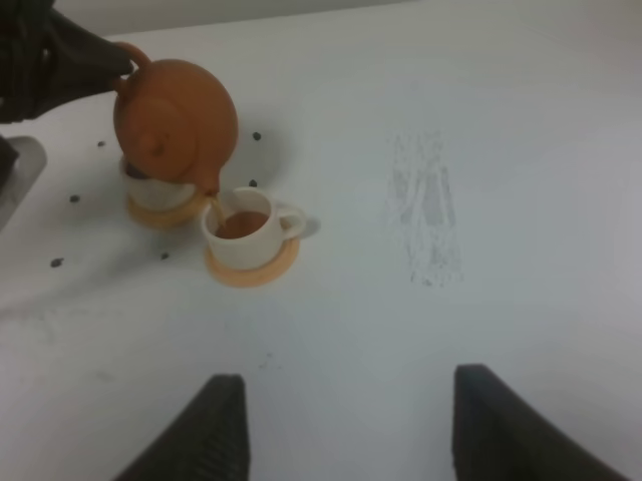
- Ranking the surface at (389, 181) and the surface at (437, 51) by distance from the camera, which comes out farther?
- the surface at (437, 51)
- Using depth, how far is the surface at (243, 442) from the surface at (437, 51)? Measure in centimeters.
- 56.4 cm
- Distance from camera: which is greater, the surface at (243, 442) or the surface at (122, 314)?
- the surface at (122, 314)
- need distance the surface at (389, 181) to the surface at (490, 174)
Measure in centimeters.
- 8.0 cm
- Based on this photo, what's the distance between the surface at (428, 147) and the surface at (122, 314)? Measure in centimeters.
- 28.3 cm
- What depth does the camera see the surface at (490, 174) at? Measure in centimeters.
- 48.9 cm
